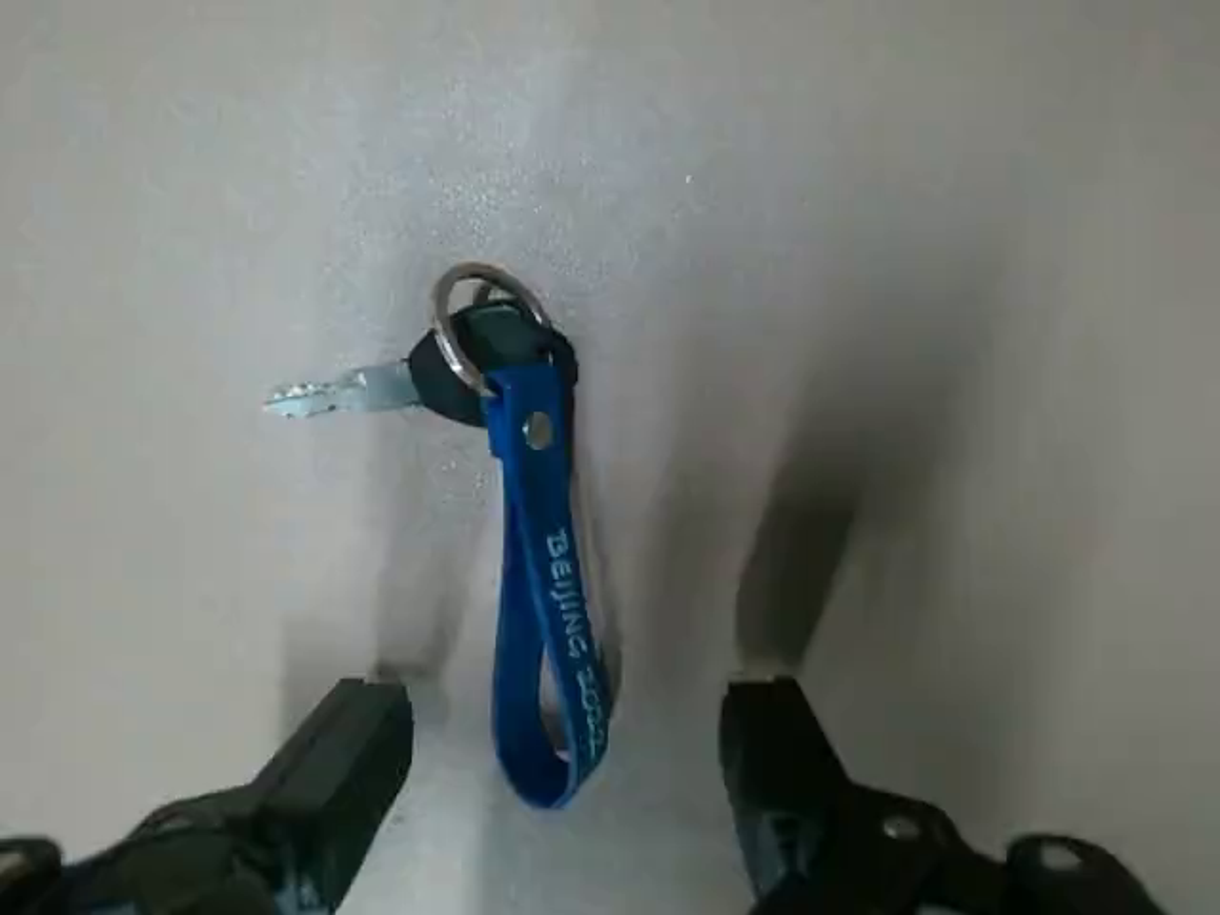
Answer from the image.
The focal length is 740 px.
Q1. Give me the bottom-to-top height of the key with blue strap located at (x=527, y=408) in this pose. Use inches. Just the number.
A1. 0.9

